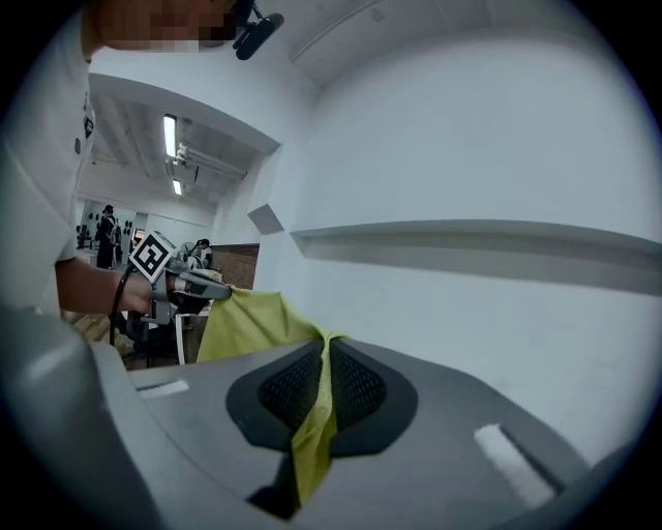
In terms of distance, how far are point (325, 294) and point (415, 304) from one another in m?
0.506

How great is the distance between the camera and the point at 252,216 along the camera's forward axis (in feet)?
3.649

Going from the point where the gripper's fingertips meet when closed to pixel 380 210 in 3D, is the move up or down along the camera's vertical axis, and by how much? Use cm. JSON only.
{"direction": "up", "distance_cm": 24.6}

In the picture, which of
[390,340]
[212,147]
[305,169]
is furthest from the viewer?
[212,147]

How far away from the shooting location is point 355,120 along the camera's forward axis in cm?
72.5

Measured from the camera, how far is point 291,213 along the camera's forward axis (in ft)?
3.230

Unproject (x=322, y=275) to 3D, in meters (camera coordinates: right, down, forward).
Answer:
(-0.051, 0.087, 0.949)

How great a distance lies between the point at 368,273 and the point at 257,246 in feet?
5.096

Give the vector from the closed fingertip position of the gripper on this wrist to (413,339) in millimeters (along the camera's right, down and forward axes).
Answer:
(342, 261, 446)

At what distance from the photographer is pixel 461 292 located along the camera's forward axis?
1.510ft

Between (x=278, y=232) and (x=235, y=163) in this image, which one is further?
(x=235, y=163)

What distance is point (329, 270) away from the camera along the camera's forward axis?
914 millimetres

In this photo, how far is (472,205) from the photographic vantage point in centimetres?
34.9

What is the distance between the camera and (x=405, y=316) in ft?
1.936

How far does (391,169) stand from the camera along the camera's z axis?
0.546 m

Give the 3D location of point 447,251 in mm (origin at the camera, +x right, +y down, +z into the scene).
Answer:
(445, -41, 513)

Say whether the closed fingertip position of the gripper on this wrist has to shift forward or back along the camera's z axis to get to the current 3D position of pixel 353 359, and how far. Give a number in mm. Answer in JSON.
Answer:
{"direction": "back", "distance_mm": 23}

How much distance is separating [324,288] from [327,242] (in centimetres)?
27.8

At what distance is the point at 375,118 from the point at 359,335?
3.672ft

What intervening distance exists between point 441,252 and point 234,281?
2.744 metres

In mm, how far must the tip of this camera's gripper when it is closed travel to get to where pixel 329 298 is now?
795

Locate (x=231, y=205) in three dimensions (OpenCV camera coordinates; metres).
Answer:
(-2.110, -1.194, 2.886)

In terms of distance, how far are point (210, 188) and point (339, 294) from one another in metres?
5.282

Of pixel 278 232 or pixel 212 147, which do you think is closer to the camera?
pixel 278 232

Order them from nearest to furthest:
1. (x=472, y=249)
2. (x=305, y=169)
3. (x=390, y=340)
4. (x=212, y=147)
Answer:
(x=472, y=249) → (x=390, y=340) → (x=305, y=169) → (x=212, y=147)

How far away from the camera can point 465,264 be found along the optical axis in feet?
1.515

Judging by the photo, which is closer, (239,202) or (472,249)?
(472,249)
